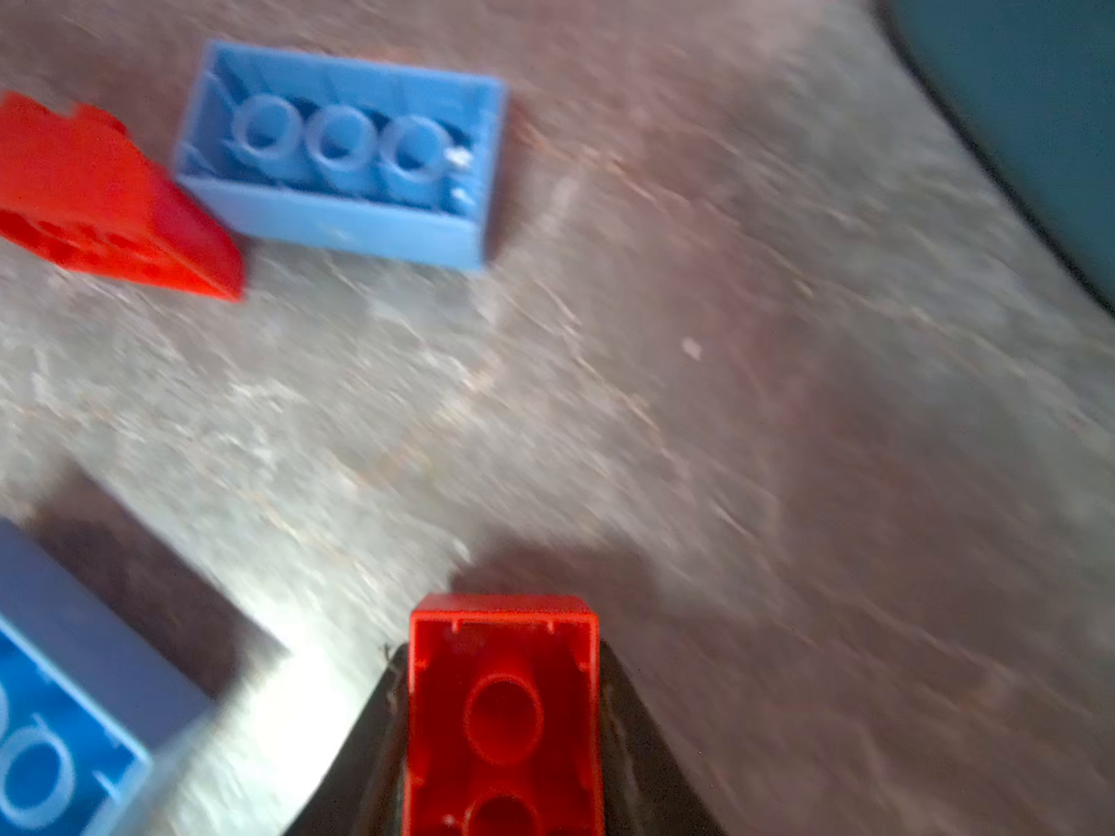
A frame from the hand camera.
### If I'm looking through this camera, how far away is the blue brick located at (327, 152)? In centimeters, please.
9.9 cm

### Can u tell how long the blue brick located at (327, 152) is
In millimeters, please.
65 mm

